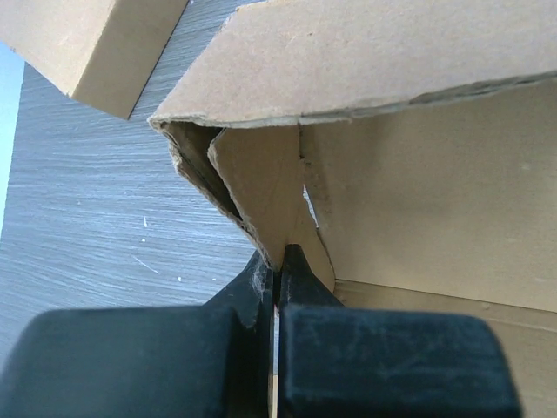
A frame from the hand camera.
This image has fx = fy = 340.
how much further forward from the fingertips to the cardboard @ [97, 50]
7.8 in.
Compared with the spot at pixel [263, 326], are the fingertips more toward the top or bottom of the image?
The fingertips are closer to the top edge than the spot at pixel [263, 326].
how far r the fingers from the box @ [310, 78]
The fingertips are 3.7 in from the box @ [310, 78].
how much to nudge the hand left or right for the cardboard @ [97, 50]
About 5.9 in to the left.
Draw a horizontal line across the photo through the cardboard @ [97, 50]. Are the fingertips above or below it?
In the photo, the fingertips are below the cardboard @ [97, 50].
